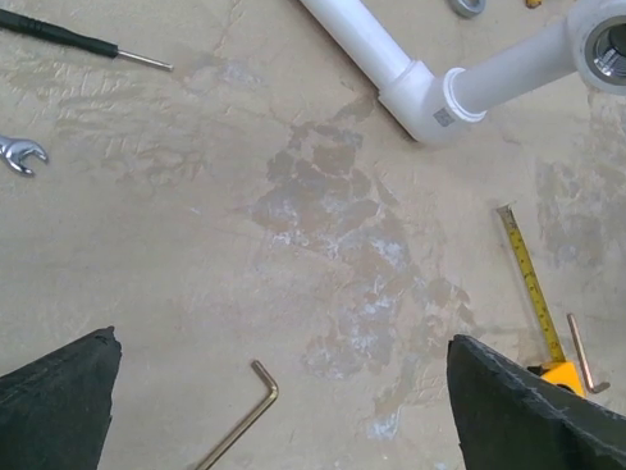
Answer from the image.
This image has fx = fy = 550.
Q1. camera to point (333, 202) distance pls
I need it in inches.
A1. About 12.6 in.

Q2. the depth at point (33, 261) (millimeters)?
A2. 239 mm.

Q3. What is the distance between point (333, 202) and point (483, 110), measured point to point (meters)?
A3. Roughly 0.099 m.

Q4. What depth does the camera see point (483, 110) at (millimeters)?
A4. About 311 mm.

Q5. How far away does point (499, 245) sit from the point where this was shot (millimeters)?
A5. Roughly 377 mm.

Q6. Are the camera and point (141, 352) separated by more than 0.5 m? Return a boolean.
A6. false

